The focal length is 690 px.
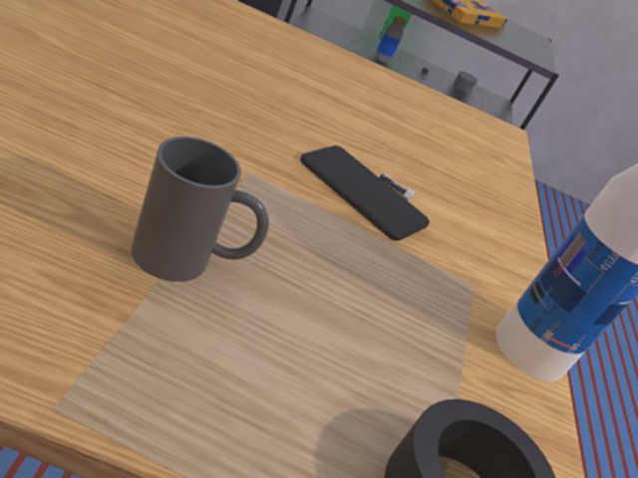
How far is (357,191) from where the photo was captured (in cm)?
76.1

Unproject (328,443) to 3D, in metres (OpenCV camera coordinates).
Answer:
(0.007, 0.148, 0.495)

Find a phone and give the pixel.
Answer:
(365, 192)

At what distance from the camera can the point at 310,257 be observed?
2.142ft

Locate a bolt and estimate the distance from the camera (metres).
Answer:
[398, 187], 0.803 metres

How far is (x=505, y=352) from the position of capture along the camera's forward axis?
648mm

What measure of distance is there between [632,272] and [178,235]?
0.367 meters

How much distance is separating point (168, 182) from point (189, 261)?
0.075m

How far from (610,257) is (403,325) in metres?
0.186

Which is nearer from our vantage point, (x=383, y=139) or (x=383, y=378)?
(x=383, y=378)

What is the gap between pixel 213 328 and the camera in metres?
0.539

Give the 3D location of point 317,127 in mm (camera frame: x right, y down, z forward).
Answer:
(-2, -139, 859)

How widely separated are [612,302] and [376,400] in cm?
22.0

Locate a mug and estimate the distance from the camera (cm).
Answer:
[190, 210], 51.6 cm

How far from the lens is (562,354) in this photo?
2.033 feet

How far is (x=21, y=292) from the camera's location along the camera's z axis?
496 millimetres

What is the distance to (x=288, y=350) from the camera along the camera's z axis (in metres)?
0.550

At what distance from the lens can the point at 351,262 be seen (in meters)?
0.671

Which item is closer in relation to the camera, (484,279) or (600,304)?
(600,304)

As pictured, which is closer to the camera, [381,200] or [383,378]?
[383,378]
